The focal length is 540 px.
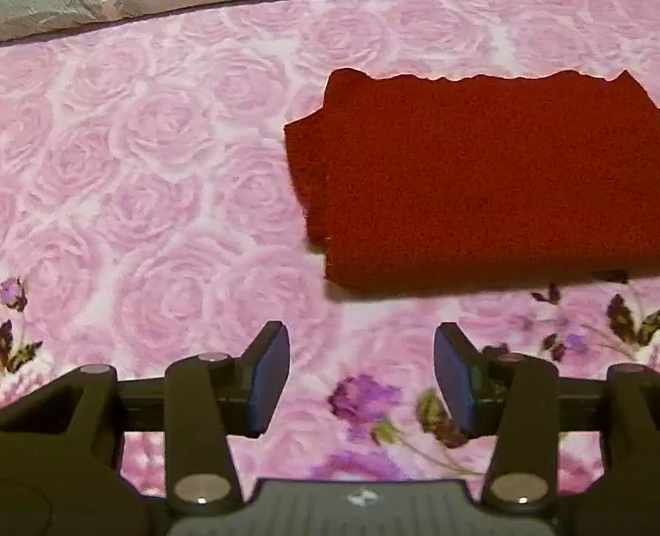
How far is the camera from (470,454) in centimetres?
44.0

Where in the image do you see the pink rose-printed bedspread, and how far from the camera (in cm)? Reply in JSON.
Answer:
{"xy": [140, 145], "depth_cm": 61.7}

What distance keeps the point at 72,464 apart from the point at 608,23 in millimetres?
855

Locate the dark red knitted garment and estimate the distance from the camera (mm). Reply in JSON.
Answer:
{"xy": [492, 174], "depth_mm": 528}

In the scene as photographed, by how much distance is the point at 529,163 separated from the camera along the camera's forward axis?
536 millimetres

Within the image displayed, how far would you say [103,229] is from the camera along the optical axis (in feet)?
1.862

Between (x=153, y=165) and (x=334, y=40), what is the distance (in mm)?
288

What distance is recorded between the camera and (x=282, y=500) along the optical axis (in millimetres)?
63

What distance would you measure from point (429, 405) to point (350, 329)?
0.329 feet

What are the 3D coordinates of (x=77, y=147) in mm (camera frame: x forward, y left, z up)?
(623, 318, 142)

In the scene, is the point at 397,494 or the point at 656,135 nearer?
the point at 397,494

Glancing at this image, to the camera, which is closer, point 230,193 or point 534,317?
point 534,317

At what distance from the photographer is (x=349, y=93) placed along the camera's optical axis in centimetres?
60.3

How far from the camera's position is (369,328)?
0.500m

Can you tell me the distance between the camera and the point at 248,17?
0.707m

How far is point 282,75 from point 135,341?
370 millimetres

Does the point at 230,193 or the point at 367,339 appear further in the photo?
the point at 230,193

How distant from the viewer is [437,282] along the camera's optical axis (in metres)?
0.502

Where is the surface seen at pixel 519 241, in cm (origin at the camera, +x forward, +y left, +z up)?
(48.5, -17.5, 2.2)
